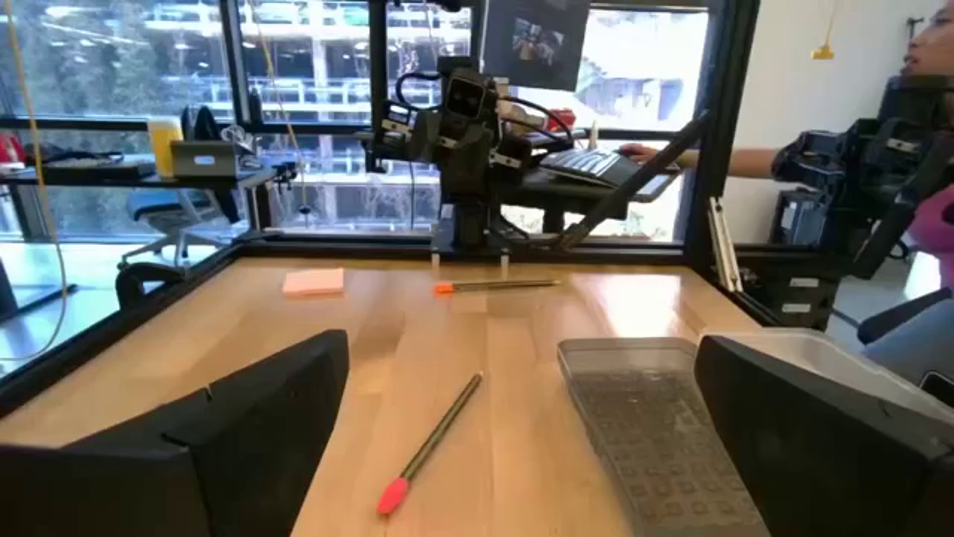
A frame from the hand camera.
how far is the red-tipped pencil near column 395, row 492 in front of gripper along the direction its pointing
Answer:
14.5 centimetres
need to line the fingers up with the red-tipped pencil near column 395, row 492, which way, left or right?
Answer:
left
